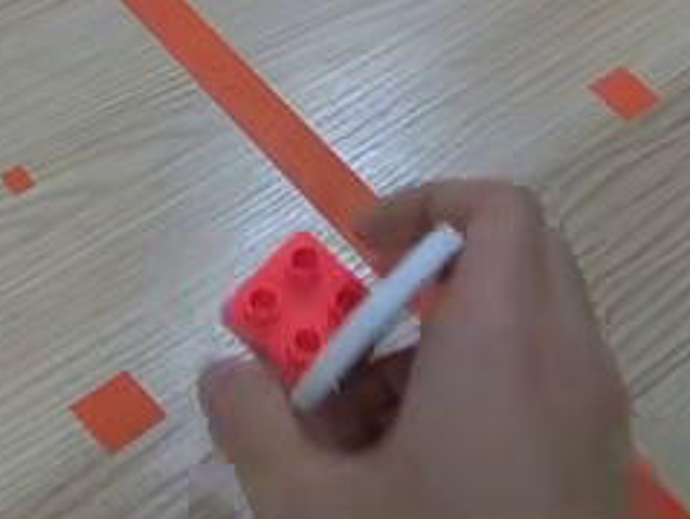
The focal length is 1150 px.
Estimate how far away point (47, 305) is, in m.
0.35
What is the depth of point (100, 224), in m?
0.37
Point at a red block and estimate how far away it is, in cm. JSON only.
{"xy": [288, 308], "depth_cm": 29.4}
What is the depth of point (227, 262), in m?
0.36
